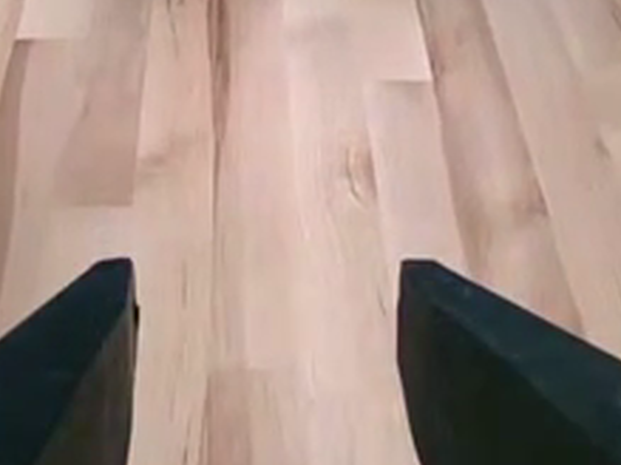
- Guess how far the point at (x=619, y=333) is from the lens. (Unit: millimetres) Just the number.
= 484
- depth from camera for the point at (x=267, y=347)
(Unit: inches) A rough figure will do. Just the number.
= 18
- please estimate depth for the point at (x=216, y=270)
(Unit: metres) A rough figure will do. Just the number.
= 0.49
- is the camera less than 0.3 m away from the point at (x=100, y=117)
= no
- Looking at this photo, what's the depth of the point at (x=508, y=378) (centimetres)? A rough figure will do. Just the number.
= 8
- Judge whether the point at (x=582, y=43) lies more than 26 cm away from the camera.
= yes
